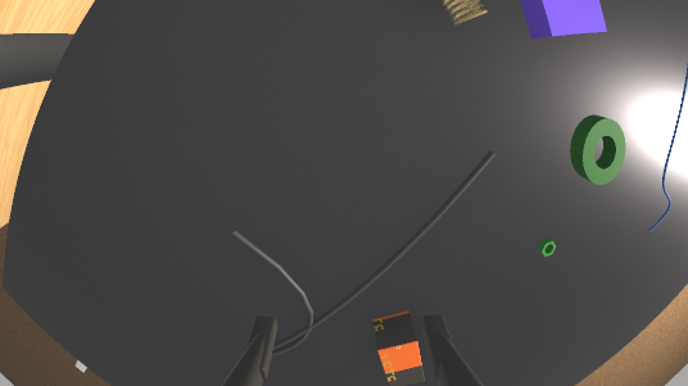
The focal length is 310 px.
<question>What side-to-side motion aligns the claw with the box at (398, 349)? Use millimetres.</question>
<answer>For the box at (398, 349): 49 mm right.</answer>
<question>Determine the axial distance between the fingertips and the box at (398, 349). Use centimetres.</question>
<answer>Around 7.2 cm forward.</answer>
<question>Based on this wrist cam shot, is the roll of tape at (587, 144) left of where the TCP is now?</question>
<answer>No</answer>
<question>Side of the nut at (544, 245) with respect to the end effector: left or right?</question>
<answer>Pretty sure it's right.</answer>
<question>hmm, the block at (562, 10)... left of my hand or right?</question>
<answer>Pretty sure it's right.</answer>
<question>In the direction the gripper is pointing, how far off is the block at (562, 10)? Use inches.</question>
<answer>Roughly 3.7 in.</answer>
